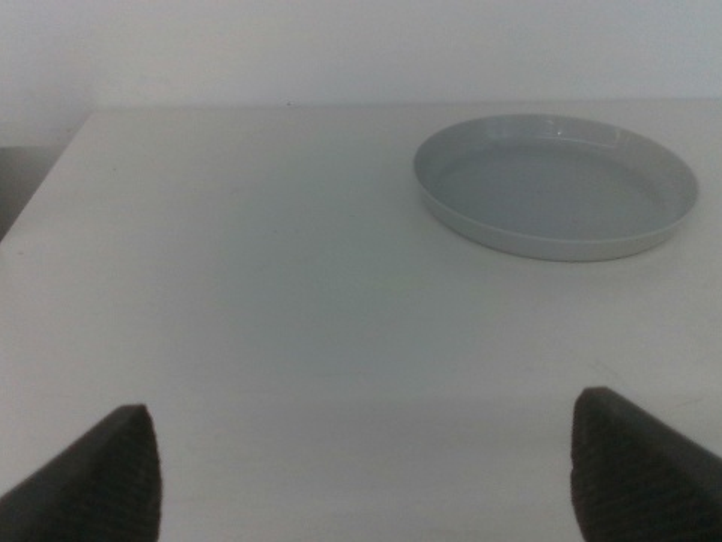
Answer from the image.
Q1. If you stretched a string from the grey bowl at x=555, y=184 straight to pixel x=372, y=309, how long would it be? Roughly is fine. Reply in plain English.
A1. That's roughly 20 centimetres.

Q2. Compute the depth difference, pixel x=250, y=193 minus pixel x=372, y=309. Roughly is fine. Reply in plain English.
A2. Approximately 11 centimetres.

Q3. Now find how far pixel x=122, y=402 is from pixel x=304, y=63. Roughly is fine. Reply in plain English.
A3. They're about 38 centimetres apart.

Q4. Is it pixel x=459, y=27 or pixel x=655, y=188 that's farther from the camera? Reply in plain English.
A4. The farther one is pixel x=459, y=27.

